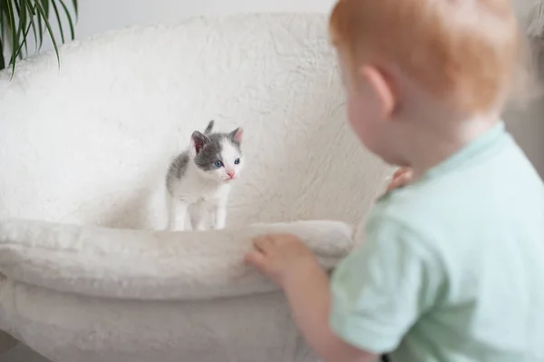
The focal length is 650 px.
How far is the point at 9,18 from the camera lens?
1.02m

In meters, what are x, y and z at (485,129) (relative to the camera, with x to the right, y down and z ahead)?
(0.18, -0.04, 0.55)

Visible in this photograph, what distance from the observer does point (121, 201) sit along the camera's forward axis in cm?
105

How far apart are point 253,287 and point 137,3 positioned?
0.87m

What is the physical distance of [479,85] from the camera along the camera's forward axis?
509 millimetres

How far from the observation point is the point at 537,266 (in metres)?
0.56

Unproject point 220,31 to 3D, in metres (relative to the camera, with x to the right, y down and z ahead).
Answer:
(-0.09, -0.26, 1.13)

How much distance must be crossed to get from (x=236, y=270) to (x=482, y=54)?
11.0 inches

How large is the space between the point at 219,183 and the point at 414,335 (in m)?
0.49

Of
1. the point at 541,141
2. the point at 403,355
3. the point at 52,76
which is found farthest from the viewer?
the point at 541,141

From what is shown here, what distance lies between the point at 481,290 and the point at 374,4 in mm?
246

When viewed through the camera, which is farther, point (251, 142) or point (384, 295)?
point (251, 142)

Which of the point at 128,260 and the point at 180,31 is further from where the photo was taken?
the point at 180,31

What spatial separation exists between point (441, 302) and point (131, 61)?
0.72 metres

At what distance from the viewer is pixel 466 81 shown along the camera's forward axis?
1.64 feet

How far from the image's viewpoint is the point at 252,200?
44.4 inches

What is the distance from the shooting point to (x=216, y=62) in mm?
1125

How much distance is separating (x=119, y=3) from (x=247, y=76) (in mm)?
352

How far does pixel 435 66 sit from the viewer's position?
496 mm

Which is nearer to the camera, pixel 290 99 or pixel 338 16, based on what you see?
pixel 338 16

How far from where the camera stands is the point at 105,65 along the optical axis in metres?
1.05

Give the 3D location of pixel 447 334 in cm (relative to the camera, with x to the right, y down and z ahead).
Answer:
(15, 13, 56)

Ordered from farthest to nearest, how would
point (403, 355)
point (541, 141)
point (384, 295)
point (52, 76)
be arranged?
point (541, 141) > point (52, 76) > point (403, 355) > point (384, 295)
